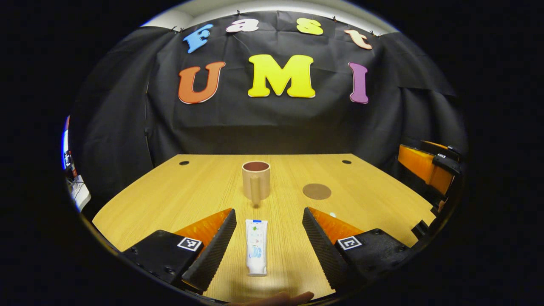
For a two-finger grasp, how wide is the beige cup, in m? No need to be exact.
0.06

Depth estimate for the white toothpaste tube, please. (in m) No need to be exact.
0.24

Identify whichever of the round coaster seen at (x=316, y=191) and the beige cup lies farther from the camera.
round coaster

